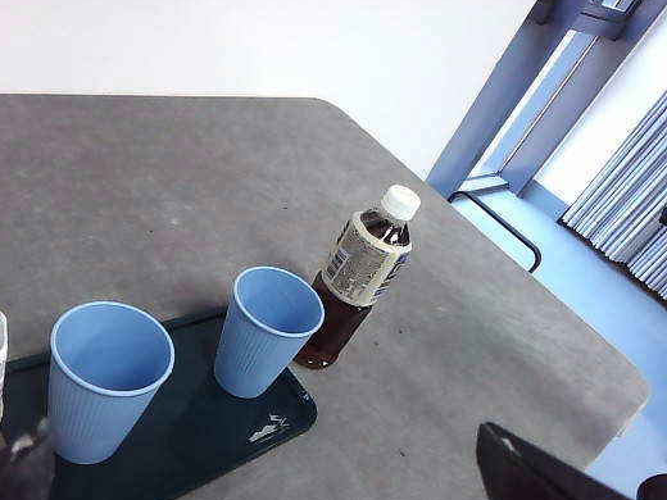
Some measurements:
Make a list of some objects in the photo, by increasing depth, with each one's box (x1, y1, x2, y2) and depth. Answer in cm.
- blue plastic cup: [49, 301, 174, 464], 44.3 cm
- dark brown bottle: [295, 185, 419, 369], 49.6 cm
- blue plastic cup: [214, 267, 325, 399], 53.7 cm

